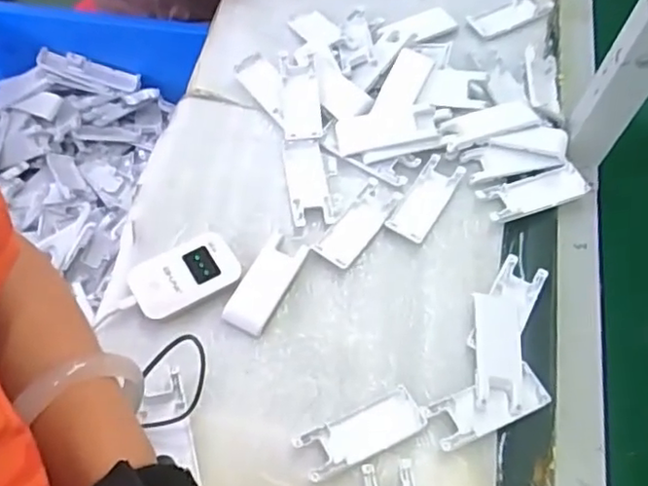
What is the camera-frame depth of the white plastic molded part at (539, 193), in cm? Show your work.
Opposite edges: (490, 216), (589, 186)
Actual span parallel to the image plane ~ 10.6 cm
Span in pixels = sqrt((589 - 490)**2 + (216 - 186)**2) = 103 px
Focal length ~ 630 px
Depth = focal length * actual span / span in pixels = 630 * 10.6 / 103 = 64.8 cm
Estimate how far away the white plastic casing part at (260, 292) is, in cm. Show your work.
Opposite edges: (303, 244), (248, 334)
Actual span parallel to the image plane ~ 9.9 cm
Span in pixels = sqrt((303 - 248)**2 + (334 - 244)**2) = 105 px
Depth = focal length * actual span / span in pixels = 630 * 9.9 / 105 = 59.4 cm
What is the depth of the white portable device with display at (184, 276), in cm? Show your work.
Opposite edges: (135, 300), (232, 251)
Actual span parallel to the image plane ~ 10.1 cm
Span in pixels = sqrt((232 - 135)**2 + (300 - 251)**2) = 109 px
Depth = focal length * actual span / span in pixels = 630 * 10.1 / 109 = 58.4 cm
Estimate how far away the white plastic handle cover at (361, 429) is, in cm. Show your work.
Opposite edges: (310, 474), (428, 417)
Actual span parallel to the image plane ~ 10.7 cm
Span in pixels = sqrt((428 - 310)**2 + (474 - 417)**2) = 131 px
Depth = focal length * actual span / span in pixels = 630 * 10.7 / 131 = 51.5 cm
